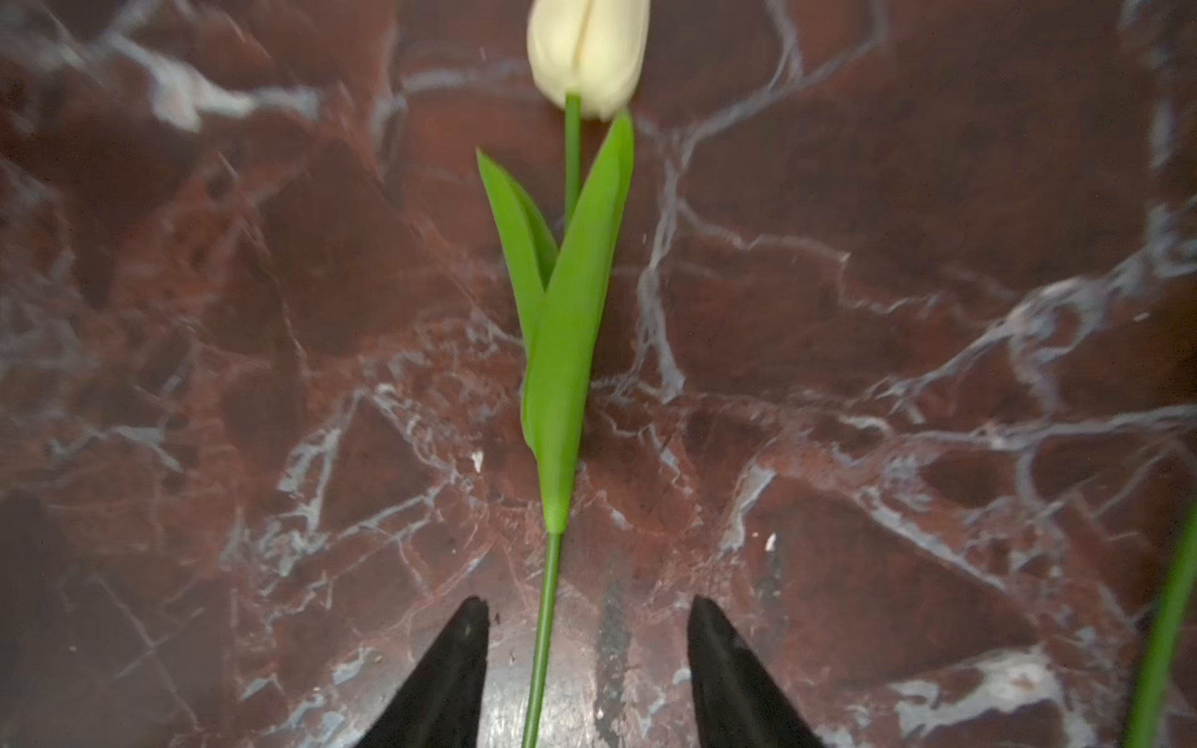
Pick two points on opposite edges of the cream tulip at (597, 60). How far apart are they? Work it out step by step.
Actual span ≈ 3.6 cm
Opposite edges: (528, 60), (643, 60)
Span in pixels = 643 - 528 = 115 px
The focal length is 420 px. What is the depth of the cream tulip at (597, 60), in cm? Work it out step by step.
Depth = focal length * actual span / span in pixels = 420 * 3.6 / 115 = 13.1 cm
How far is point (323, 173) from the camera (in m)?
0.151
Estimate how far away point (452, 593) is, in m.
0.147
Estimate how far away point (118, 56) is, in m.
0.156
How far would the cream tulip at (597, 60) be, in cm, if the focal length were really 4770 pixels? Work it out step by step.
Depth = focal length * actual span / span in pixels = 4770 * 3.6 / 115 = 149.3 cm
